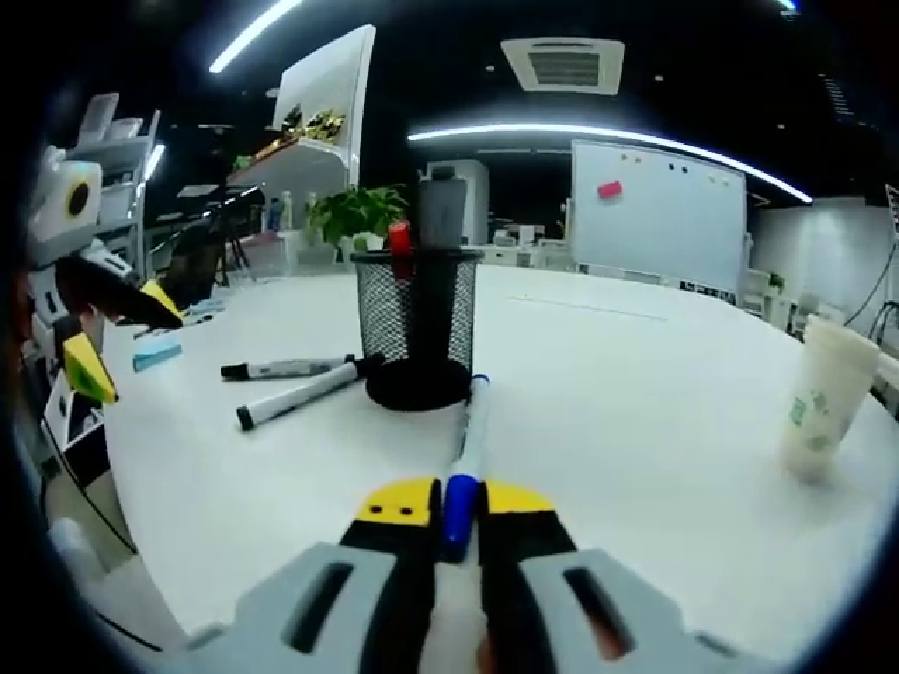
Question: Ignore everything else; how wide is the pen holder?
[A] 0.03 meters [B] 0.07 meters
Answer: [B]

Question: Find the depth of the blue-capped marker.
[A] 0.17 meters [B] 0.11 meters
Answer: [B]

